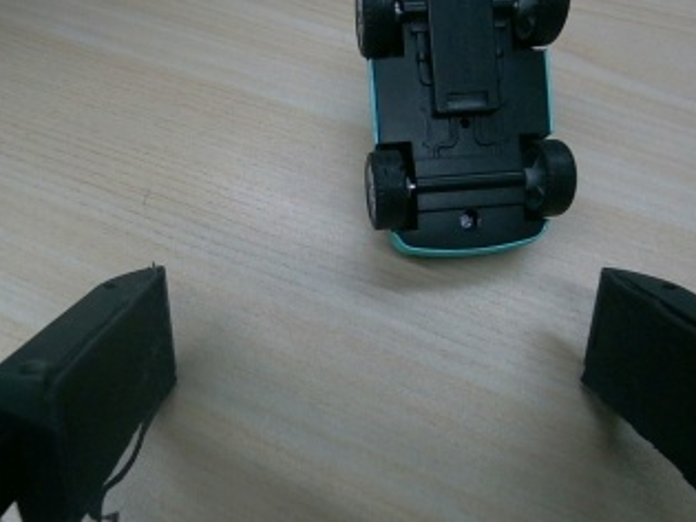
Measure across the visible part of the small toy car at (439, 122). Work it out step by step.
Actual size ≈ 3.8 cm
Opposite edges: (373, 125), (550, 118)
Apparent size = √((550 − 373)² + (125 − 118)²) = 177 px
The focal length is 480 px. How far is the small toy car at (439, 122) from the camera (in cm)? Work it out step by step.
Depth = focal length × actual size ÷ apparent size = 480 × 3.8 ÷ 177 = 10.3 cm
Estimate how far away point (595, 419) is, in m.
0.095
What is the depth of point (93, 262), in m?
0.113
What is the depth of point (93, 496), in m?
0.062
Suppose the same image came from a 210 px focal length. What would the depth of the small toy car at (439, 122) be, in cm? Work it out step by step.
Depth = focal length × actual size ÷ apparent size = 210 × 3.8 ÷ 177 = 4.5 cm
